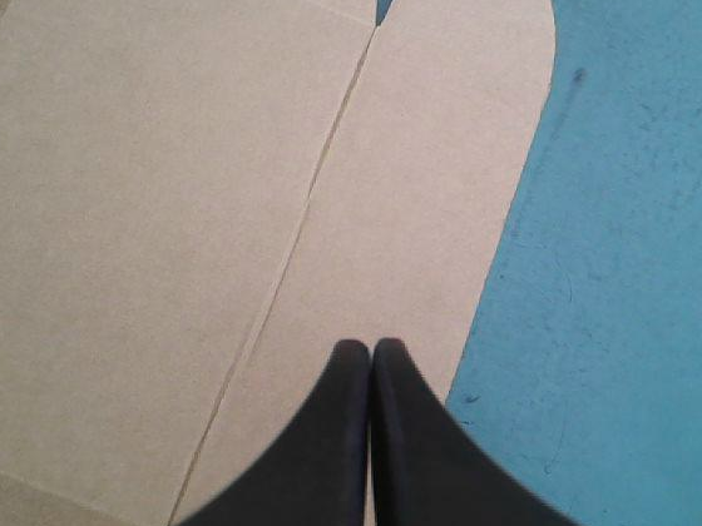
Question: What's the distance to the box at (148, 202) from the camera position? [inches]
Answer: 12.3 inches

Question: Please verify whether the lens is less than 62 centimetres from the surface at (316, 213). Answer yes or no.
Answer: yes

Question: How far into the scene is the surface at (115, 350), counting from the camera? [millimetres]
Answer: 299 millimetres

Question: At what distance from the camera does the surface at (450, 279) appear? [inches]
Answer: 12.3 inches

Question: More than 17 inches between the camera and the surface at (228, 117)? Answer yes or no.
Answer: no

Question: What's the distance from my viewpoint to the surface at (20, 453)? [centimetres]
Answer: 29.0 centimetres

